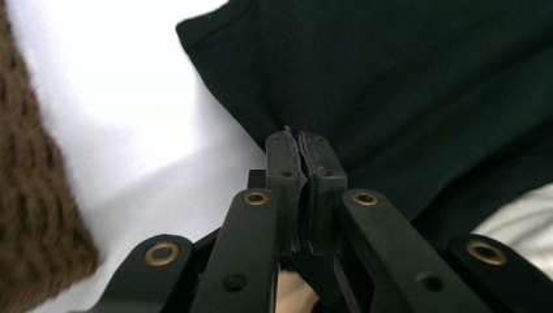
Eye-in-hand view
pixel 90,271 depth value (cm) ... 14
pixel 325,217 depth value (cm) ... 9
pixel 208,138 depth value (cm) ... 17
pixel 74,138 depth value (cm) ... 15
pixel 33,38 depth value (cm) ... 16
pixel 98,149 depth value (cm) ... 15
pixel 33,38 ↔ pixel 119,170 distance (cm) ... 9
